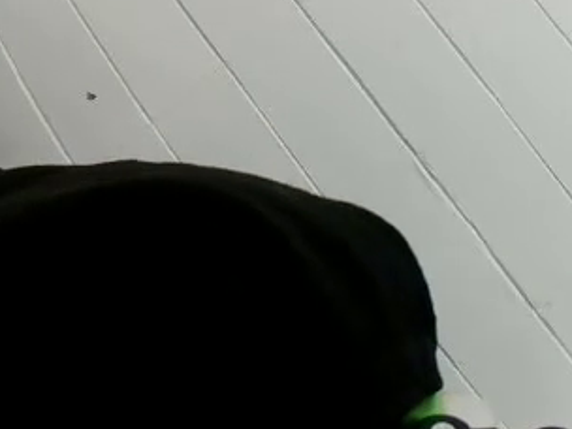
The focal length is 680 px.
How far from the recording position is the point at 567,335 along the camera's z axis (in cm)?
126.6

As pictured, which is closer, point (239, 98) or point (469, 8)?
point (469, 8)

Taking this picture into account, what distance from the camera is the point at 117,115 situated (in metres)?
1.41

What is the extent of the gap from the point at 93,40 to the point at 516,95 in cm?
89.5

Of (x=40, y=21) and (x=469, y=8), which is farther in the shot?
(x=40, y=21)

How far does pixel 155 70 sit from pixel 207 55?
0.12 meters

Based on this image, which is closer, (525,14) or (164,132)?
(525,14)

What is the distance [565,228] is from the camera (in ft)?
4.10

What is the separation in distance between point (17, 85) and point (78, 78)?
0.16m

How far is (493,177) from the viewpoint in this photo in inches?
49.80

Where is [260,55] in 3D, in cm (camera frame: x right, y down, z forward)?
(-5.4, -31.6, 133.7)

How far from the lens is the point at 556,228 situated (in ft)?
4.11

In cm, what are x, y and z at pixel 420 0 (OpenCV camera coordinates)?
(25.9, -41.6, 126.2)

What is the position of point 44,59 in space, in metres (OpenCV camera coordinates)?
(-0.547, -0.329, 1.429)

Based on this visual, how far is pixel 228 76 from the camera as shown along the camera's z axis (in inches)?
53.42

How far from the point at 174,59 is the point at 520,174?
73.9 cm

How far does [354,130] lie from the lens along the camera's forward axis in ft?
4.30

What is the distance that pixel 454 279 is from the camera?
129.3cm

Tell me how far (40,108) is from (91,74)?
0.476 feet

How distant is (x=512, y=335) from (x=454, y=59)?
560 millimetres

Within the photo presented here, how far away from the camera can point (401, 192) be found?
1.30 meters
